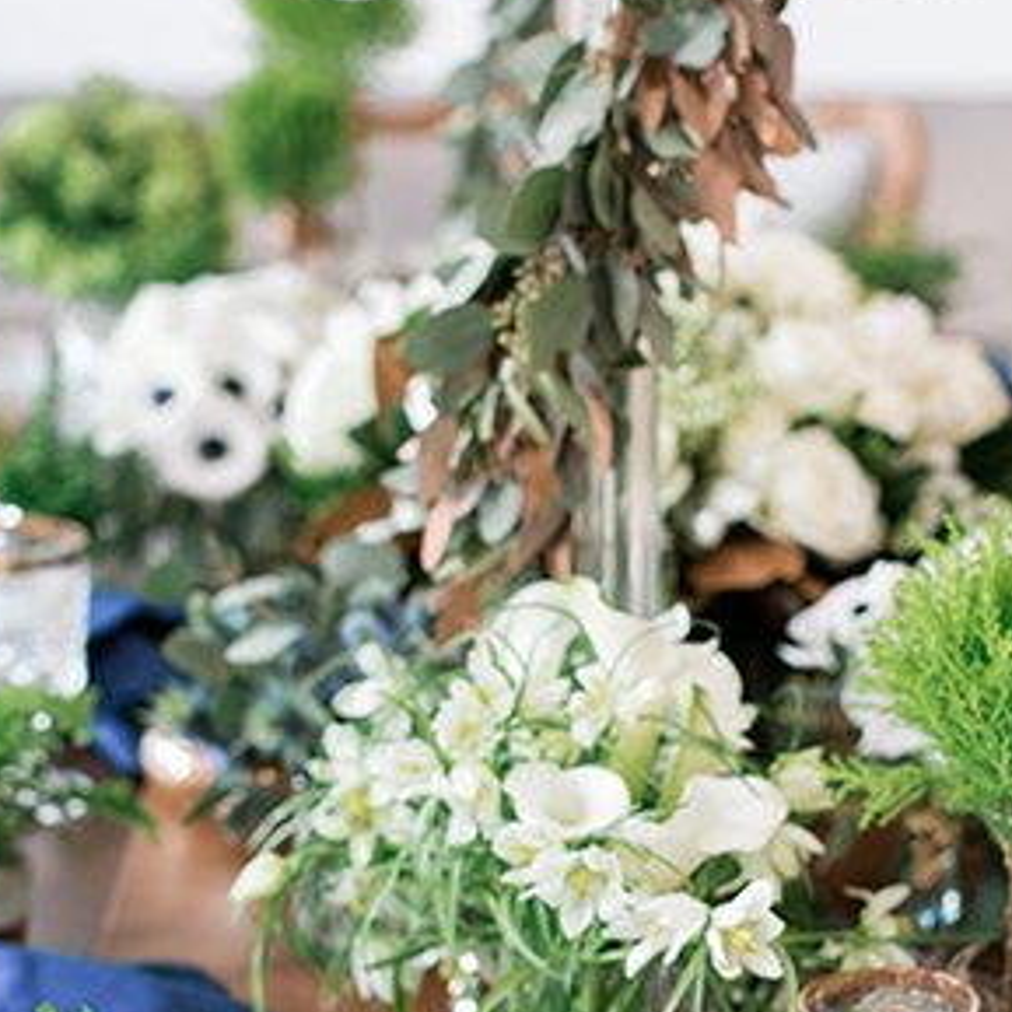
please estimate depth for the white flower arrangement @ (551,838)
(Unit: m) No need to be exact. Answer in JSON. -> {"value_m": 1.7}
